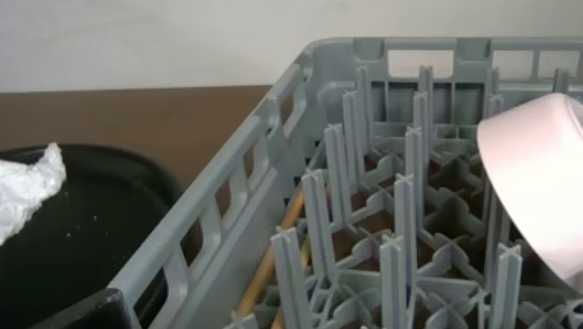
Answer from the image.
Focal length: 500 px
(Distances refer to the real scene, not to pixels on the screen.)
pixel x=393, y=113 / pixel x=513, y=274 distance:
0.268 m.
farther target (pixel x=513, y=274, pixel x=300, y=270):
Pixel x=300, y=270.
camera-nearest of pixel x=503, y=288 and pixel x=393, y=113:
Pixel x=503, y=288.
distant one of pixel x=296, y=174, pixel x=388, y=99:
Pixel x=388, y=99.
estimated depth of pixel x=542, y=238:
0.231 m.
pixel x=542, y=238 distance from pixel x=388, y=99:
0.255 m.
